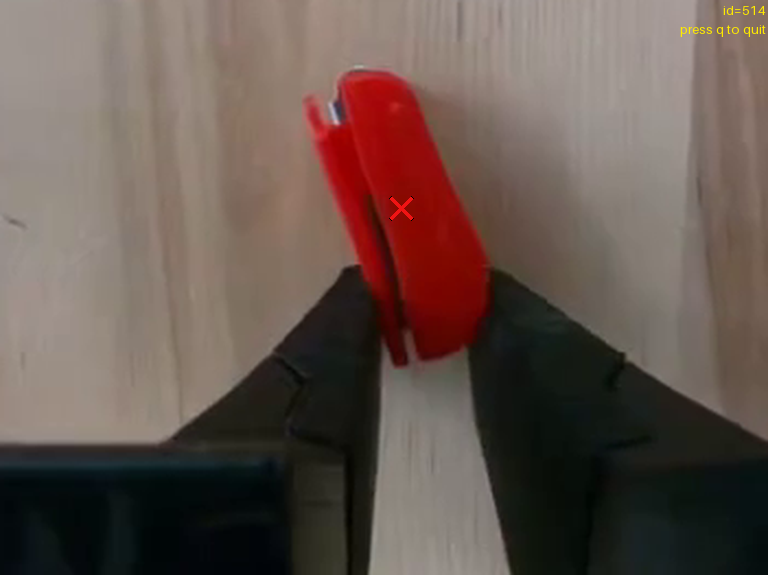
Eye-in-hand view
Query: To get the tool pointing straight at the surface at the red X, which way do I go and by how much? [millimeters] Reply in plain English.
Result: 5 millimetres to the left and 23 millimetres up, then it's aligned.
